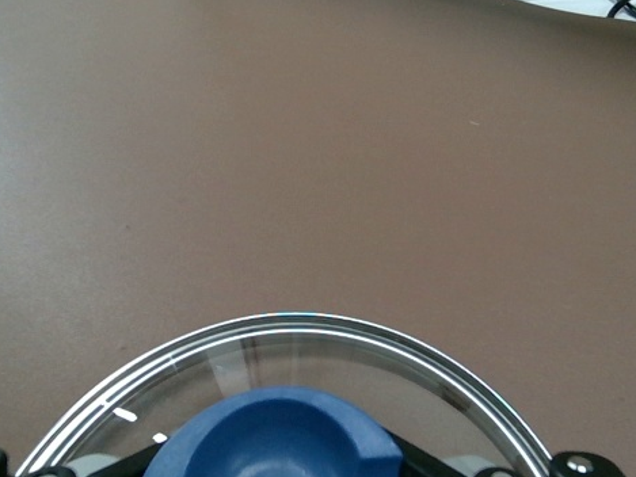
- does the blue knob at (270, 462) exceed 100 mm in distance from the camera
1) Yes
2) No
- 1) Yes
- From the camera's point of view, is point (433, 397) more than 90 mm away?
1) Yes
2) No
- 1) Yes
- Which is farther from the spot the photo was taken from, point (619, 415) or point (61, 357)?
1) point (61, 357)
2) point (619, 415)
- 1) point (61, 357)
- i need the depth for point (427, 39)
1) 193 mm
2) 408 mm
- 2) 408 mm
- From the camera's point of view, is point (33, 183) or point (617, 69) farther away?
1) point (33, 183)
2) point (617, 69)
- 2) point (617, 69)
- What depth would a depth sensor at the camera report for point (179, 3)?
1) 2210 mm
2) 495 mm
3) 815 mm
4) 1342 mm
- 2) 495 mm
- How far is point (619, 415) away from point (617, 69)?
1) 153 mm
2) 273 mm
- 2) 273 mm
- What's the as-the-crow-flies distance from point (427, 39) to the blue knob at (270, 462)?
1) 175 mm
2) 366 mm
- 2) 366 mm
